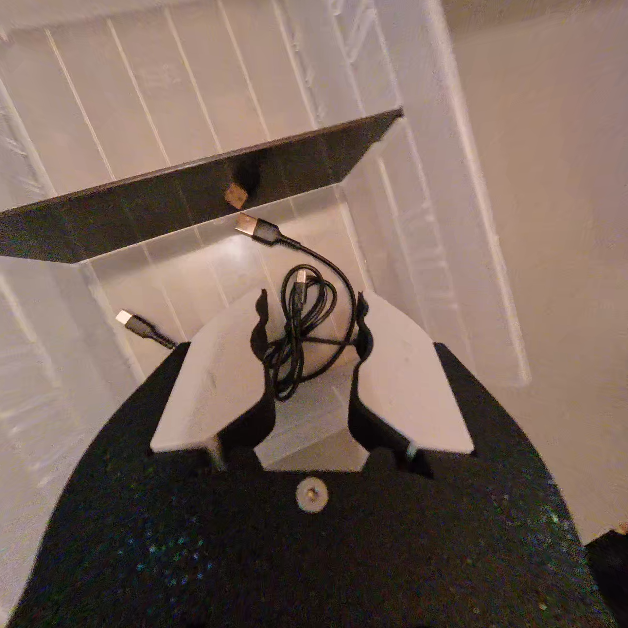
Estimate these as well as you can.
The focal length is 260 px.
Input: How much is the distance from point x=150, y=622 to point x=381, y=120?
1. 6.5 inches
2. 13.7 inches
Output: 1
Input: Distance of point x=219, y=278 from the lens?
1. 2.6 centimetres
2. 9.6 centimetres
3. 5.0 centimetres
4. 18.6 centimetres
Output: 4
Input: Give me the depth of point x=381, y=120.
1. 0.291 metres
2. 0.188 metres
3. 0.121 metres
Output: 3
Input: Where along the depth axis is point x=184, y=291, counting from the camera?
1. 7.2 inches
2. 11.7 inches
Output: 1
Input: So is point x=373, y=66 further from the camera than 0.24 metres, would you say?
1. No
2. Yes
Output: 1
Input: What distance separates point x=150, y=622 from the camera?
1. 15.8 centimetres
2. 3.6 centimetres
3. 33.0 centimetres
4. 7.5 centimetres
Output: 2
